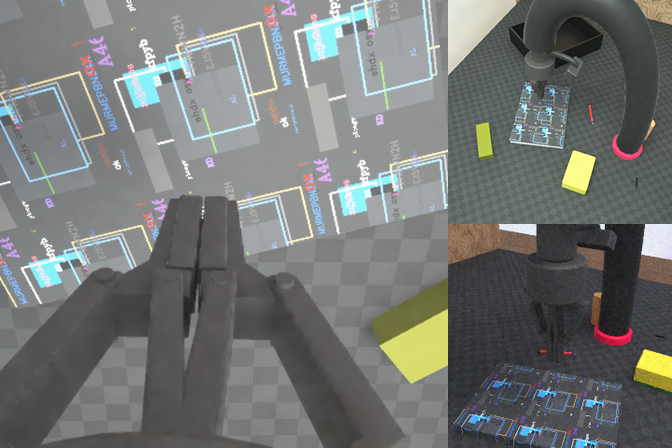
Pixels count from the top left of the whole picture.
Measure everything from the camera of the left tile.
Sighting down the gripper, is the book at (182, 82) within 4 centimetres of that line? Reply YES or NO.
YES.

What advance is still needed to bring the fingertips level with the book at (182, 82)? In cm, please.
9.4 centimetres.

